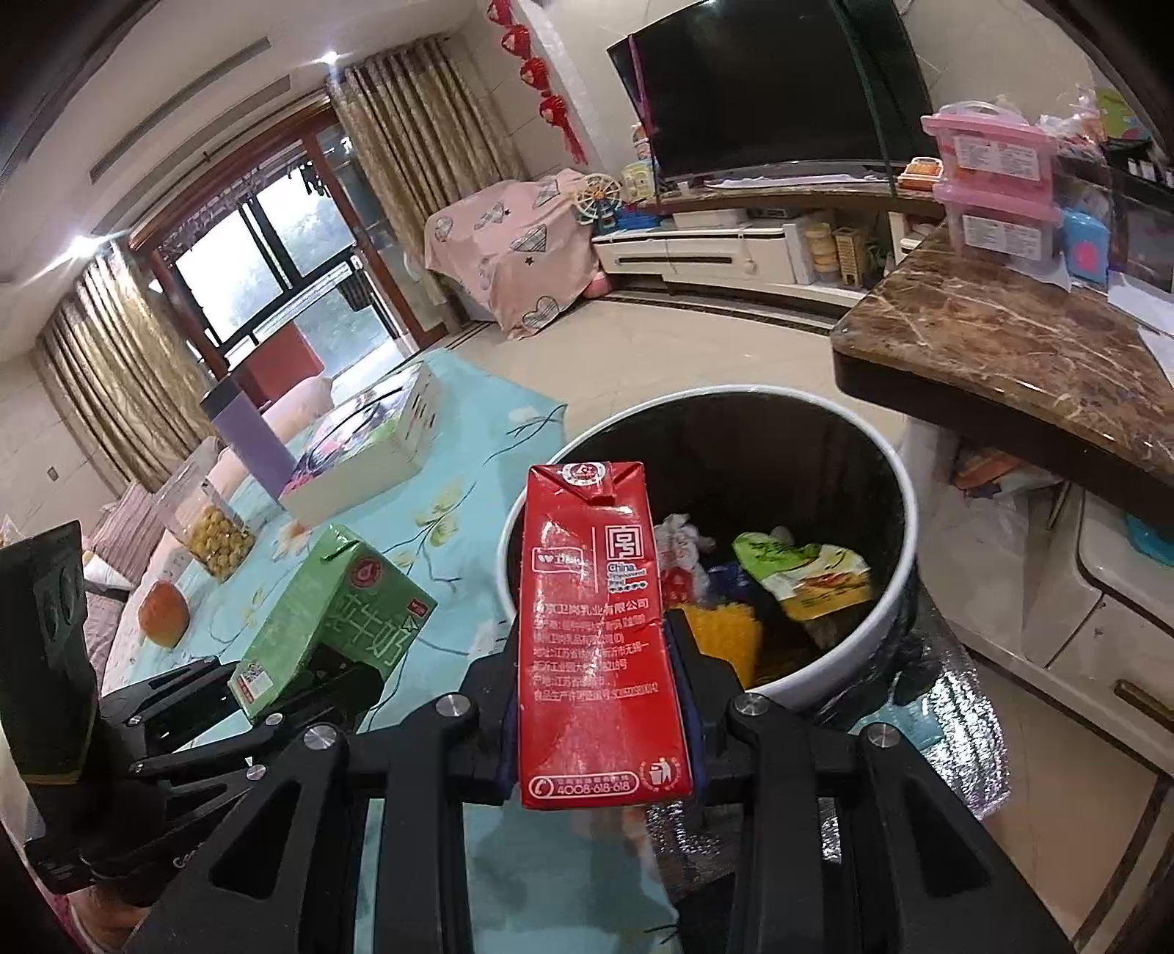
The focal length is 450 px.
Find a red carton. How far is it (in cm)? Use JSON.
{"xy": [601, 737], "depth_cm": 7.9}
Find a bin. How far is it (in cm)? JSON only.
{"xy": [739, 459], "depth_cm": 29.0}
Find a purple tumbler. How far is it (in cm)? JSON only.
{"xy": [234, 415], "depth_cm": 43.2}
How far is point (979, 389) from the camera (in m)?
0.269
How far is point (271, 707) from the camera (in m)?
0.114
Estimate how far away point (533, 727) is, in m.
0.080
